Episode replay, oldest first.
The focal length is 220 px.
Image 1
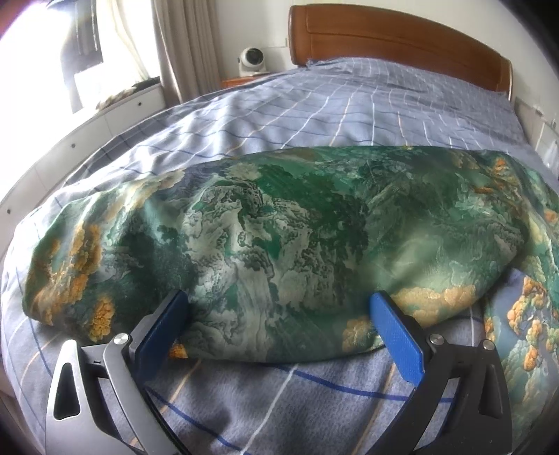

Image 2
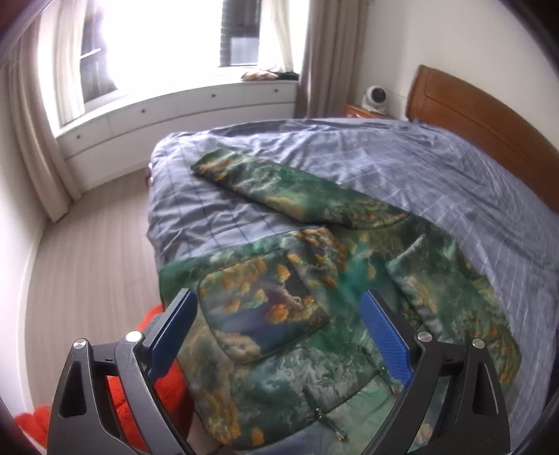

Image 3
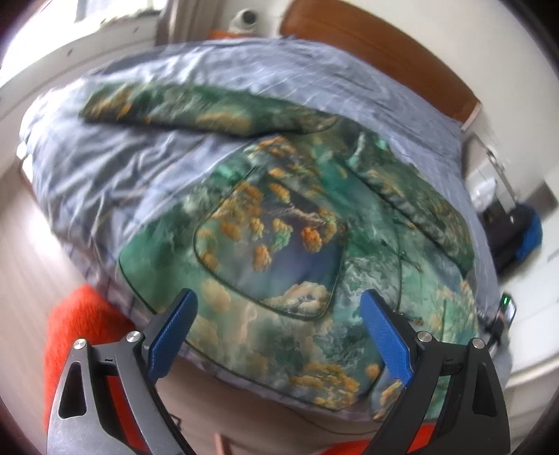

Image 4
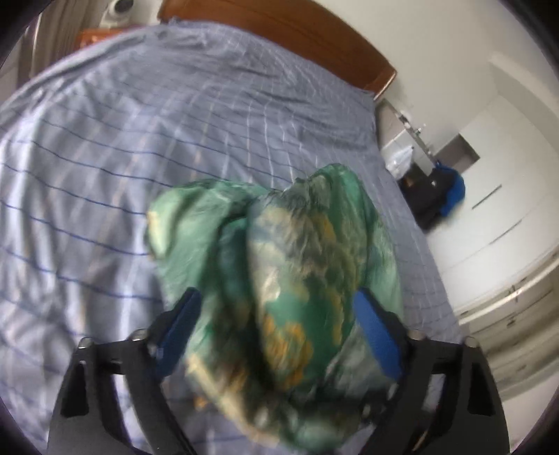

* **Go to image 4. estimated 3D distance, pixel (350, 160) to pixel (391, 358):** 76 centimetres
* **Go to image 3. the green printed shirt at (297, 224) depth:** 22 centimetres
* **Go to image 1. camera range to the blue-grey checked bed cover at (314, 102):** 37 centimetres
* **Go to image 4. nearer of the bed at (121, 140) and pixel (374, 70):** The bed at (121, 140)
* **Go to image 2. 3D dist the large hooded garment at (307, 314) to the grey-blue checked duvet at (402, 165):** 71 centimetres
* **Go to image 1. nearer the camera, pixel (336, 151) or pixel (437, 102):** Pixel (336, 151)
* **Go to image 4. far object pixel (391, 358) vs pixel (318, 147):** Pixel (318, 147)
